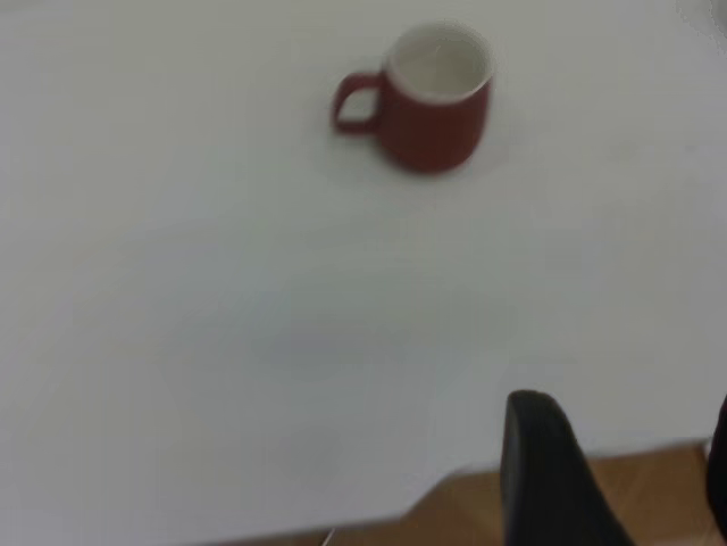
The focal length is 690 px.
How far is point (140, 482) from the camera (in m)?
0.446
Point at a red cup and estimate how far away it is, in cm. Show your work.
Position in the image: (426, 101)
Opposite edges: (386, 155), (457, 25)
Span in pixels = sqrt((457 - 386)^2 + (155 - 25)^2) = 148 px
Physical span ≈ 11.2 cm
Distance = focal length * physical span / span in pixels = 690 * 11.2 / 148 = 52.2 cm
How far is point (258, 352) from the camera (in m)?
0.490
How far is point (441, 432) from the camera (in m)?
0.473
